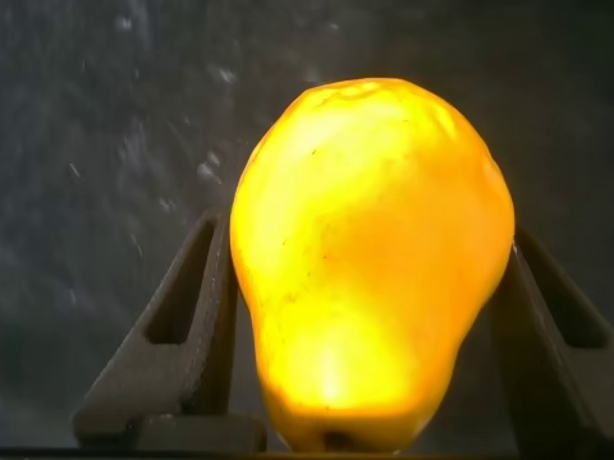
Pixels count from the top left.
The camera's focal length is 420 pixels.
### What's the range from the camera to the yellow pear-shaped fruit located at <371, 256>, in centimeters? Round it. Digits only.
7

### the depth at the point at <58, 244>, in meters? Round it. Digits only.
0.18

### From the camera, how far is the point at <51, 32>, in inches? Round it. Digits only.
6

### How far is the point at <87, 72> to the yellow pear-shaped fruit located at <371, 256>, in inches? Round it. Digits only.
5

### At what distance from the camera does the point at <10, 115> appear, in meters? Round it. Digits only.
0.16

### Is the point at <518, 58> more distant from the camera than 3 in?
yes

